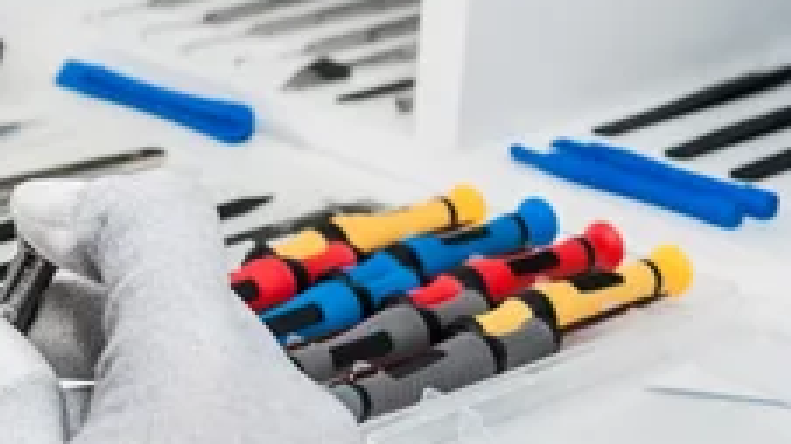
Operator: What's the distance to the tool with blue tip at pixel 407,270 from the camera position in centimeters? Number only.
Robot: 145
